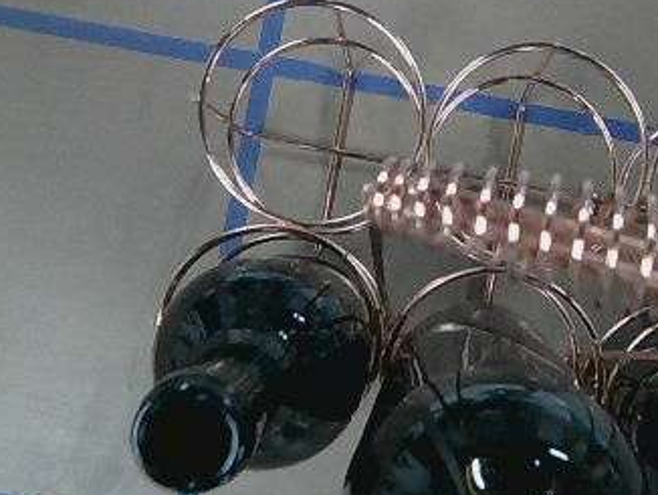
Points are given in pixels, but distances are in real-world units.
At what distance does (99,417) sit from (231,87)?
0.175 metres

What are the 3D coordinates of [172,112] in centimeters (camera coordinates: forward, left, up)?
(48.1, 7.6, 6.7)

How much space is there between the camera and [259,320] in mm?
290

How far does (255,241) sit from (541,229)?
310 mm

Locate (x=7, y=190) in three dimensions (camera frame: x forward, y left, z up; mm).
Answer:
(487, 157, 27)

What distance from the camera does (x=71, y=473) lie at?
47.8 cm

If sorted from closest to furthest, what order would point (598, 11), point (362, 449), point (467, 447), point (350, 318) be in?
point (467, 447) < point (362, 449) < point (350, 318) < point (598, 11)

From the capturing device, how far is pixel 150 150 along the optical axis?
0.481 metres

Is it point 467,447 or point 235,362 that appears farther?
point 235,362

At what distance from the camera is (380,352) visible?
0.347 meters

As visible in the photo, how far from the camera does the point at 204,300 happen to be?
1.005 ft

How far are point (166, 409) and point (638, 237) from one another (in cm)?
12.2

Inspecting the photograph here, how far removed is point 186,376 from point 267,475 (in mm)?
262

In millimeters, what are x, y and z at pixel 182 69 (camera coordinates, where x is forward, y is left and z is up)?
(481, 71, 88)

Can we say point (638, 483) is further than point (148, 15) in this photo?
No

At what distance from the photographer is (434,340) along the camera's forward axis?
0.297 metres

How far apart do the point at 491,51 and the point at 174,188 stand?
172 millimetres

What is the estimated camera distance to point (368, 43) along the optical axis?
47.1 centimetres

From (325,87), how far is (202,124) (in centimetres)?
6.3

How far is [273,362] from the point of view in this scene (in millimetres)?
261

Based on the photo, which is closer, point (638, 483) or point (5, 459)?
point (638, 483)

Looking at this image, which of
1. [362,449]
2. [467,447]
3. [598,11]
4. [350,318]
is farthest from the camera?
[598,11]

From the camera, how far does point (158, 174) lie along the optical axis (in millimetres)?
480
